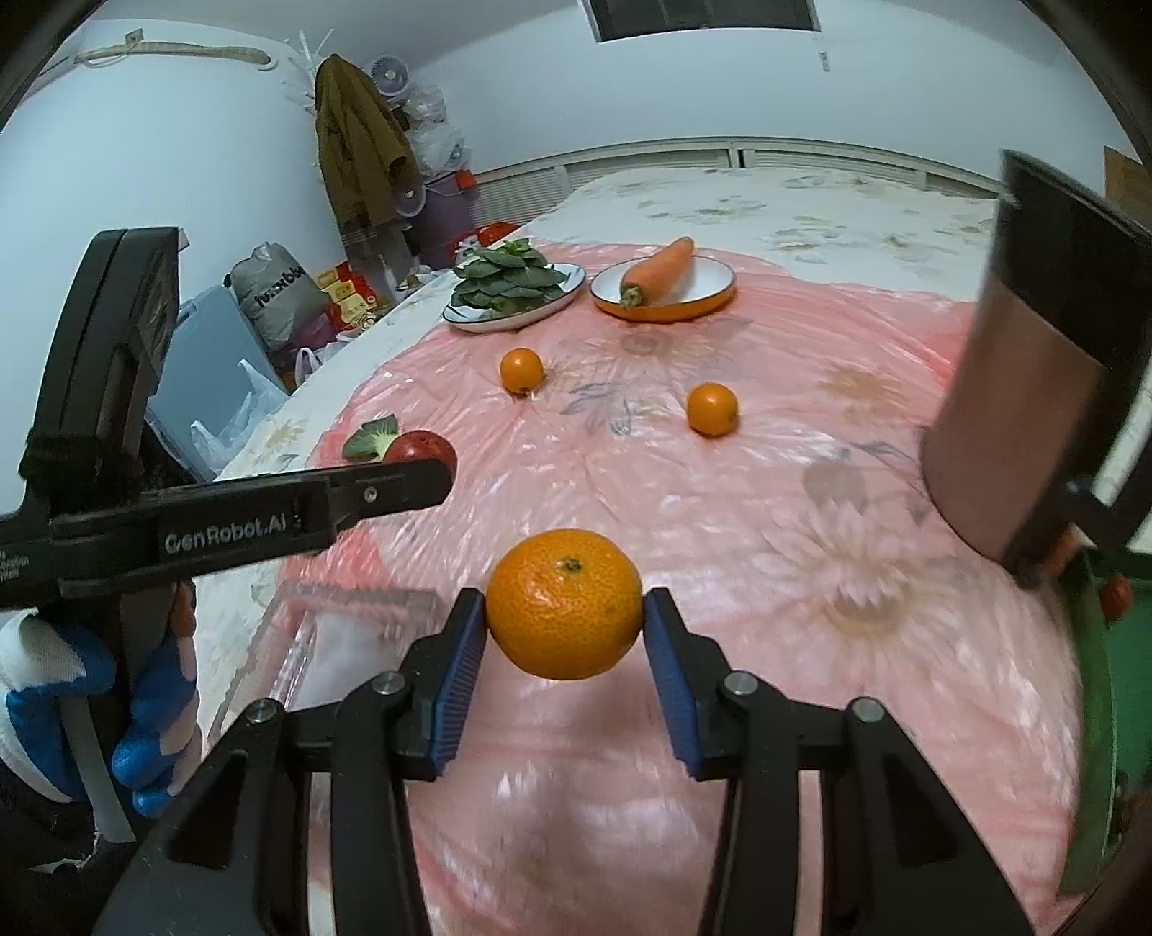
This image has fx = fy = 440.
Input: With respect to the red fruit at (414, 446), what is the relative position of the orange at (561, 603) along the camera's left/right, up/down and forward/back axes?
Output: 0.060 metres right, 0.044 metres down and 0.066 metres back
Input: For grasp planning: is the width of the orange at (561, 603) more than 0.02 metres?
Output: Yes
